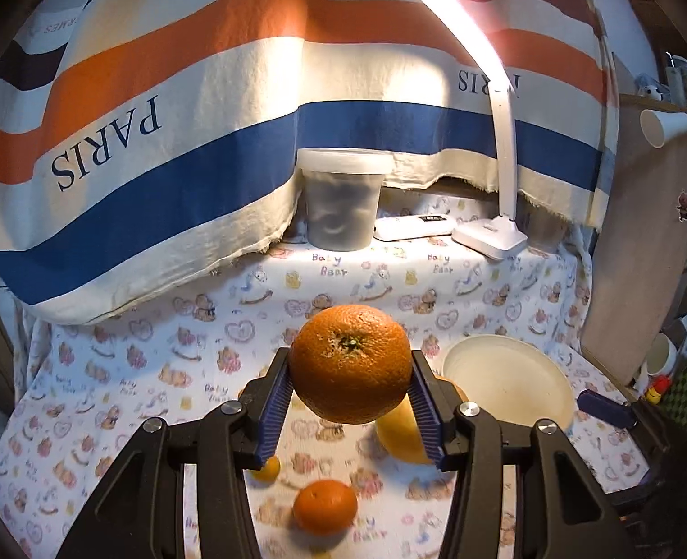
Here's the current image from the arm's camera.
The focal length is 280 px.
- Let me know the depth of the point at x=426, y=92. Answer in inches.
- It's 10.3in away.
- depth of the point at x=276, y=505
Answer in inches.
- Roughly 6.7in.
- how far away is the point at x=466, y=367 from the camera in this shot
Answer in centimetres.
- Estimated at 33.2cm.
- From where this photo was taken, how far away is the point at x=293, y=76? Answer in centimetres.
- Roughly 19.9cm from the viewpoint.
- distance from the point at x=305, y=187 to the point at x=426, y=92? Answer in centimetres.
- 18.6cm
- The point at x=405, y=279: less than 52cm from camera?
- yes
